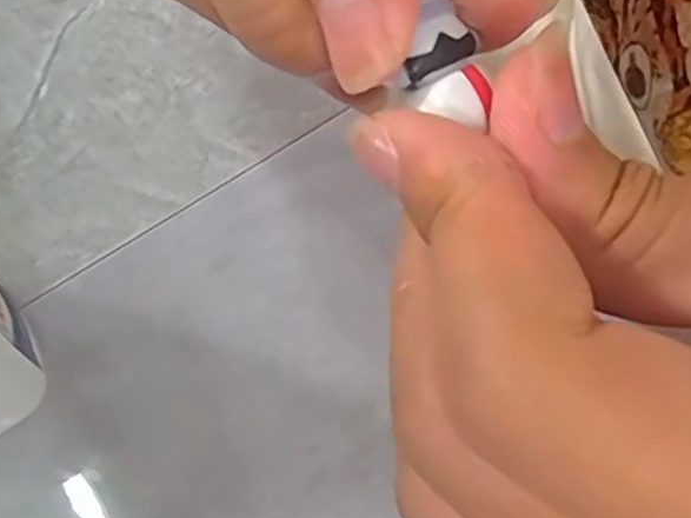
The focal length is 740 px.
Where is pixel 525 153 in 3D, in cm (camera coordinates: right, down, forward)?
(2.1, -1.3, 8.8)

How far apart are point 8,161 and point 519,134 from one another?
114 millimetres

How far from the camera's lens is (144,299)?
0.463 ft

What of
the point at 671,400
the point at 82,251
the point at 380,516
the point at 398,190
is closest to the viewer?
the point at 671,400

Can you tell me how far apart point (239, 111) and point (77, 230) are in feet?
0.139

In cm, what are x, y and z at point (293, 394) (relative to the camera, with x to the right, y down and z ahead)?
(-0.9, 2.4, 13.3)

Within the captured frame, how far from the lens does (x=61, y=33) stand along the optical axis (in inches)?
6.74

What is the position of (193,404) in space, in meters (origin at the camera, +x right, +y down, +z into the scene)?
(-0.027, 0.025, 0.133)

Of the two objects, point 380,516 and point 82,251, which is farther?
point 82,251

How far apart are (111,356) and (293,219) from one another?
0.043m

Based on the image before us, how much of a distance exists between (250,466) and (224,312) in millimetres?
28

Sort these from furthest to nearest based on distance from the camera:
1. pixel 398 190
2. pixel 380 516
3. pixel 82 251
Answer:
pixel 82 251 → pixel 380 516 → pixel 398 190

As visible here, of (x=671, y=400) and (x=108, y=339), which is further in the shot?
(x=108, y=339)

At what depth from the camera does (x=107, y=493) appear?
12.7cm

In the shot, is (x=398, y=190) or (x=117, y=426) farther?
(x=117, y=426)

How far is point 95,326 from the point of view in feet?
0.455

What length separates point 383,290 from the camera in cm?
14.1

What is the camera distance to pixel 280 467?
5.03 inches

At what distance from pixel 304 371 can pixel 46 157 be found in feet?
0.237

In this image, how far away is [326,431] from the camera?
131 mm

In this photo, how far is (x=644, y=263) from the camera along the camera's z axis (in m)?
0.089

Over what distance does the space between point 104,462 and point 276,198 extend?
0.058 meters

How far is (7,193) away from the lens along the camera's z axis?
15.1 cm
